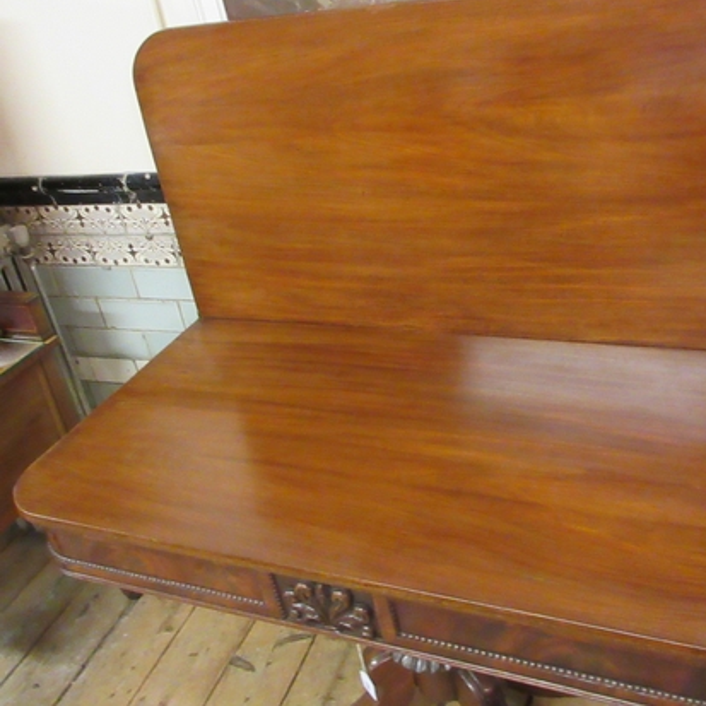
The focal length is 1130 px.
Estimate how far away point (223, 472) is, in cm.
152.3
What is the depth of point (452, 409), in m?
1.579
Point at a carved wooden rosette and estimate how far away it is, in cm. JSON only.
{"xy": [327, 609], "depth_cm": 142.3}
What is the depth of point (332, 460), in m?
1.515
